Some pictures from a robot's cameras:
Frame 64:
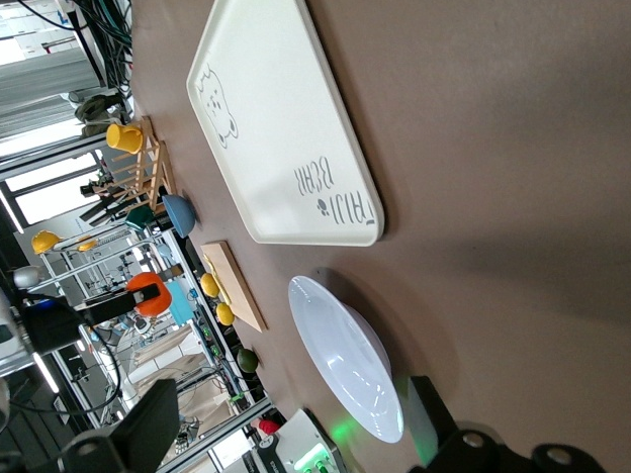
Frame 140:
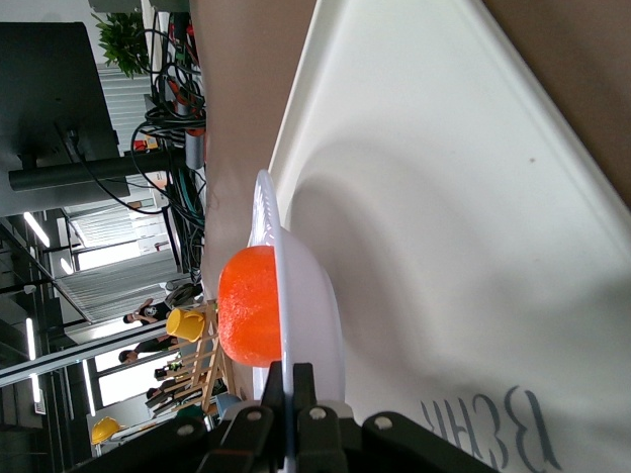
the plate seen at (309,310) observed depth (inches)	6.3
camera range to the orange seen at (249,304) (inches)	7.6
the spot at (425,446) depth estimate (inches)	3.9
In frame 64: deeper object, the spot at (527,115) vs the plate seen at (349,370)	plate seen at (349,370)
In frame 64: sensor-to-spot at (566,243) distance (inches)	7.6
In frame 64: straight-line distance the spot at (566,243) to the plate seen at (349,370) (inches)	14.8
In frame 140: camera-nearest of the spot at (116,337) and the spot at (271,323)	spot at (271,323)
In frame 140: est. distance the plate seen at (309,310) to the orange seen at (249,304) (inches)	1.7
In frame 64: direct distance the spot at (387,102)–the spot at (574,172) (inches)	5.0
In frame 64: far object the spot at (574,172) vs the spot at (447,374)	spot at (447,374)
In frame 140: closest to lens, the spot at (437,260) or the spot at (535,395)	spot at (535,395)
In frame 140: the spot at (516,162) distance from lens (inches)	4.4
